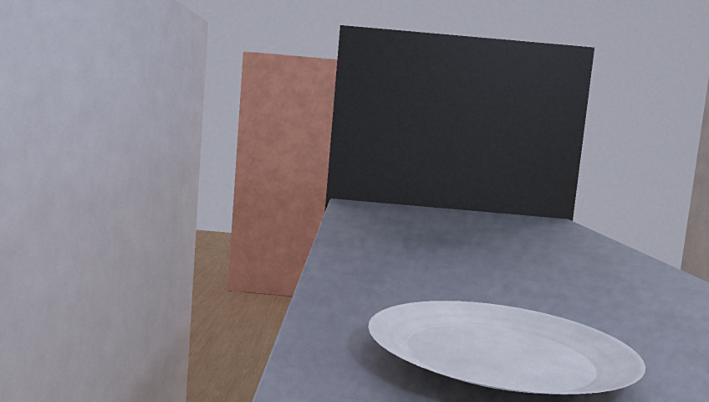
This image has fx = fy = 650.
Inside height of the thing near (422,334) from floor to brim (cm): 1.4 cm
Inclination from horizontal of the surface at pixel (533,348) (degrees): 0 degrees
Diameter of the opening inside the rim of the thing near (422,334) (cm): 21.8 cm
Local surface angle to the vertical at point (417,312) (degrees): 67 degrees
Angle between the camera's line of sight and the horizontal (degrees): 7 degrees
